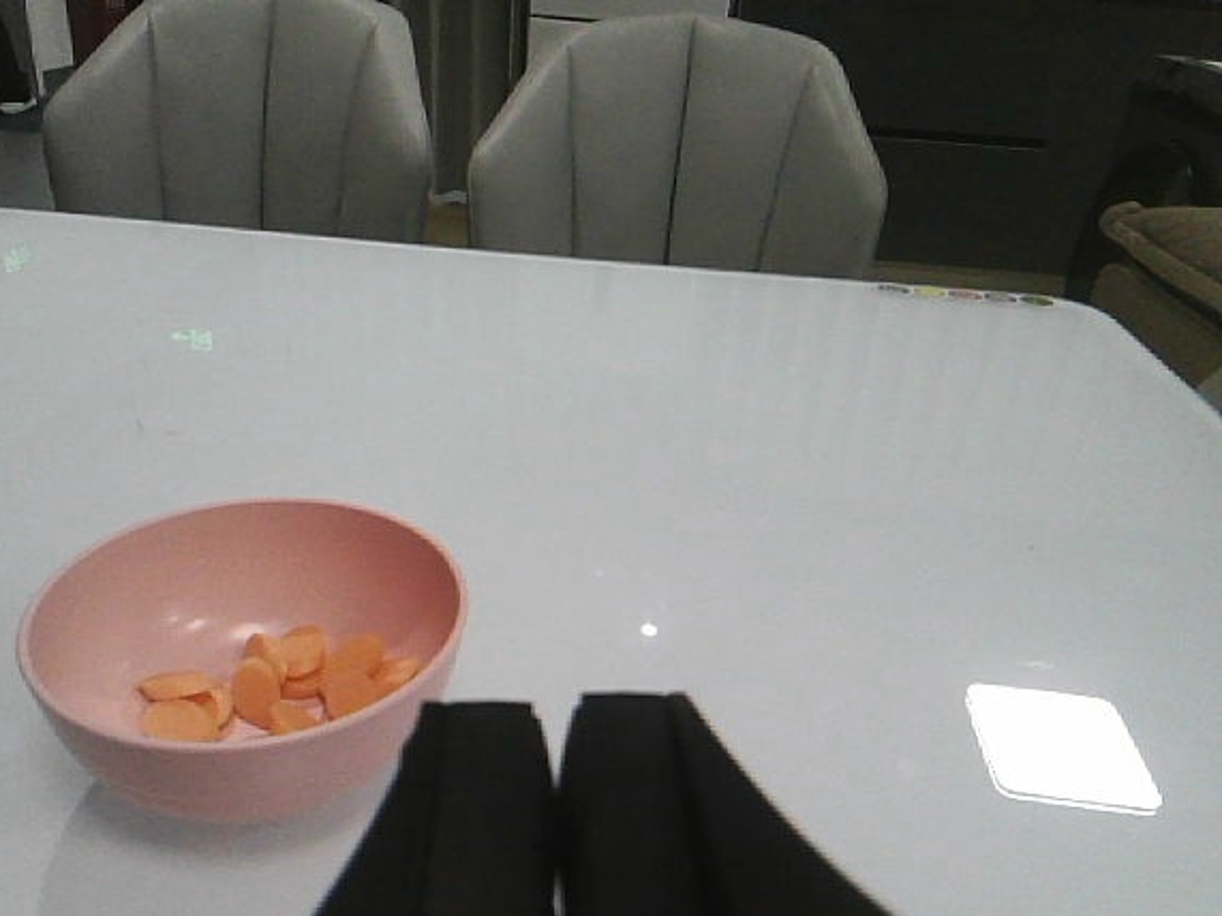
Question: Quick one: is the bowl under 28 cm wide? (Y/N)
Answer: Y

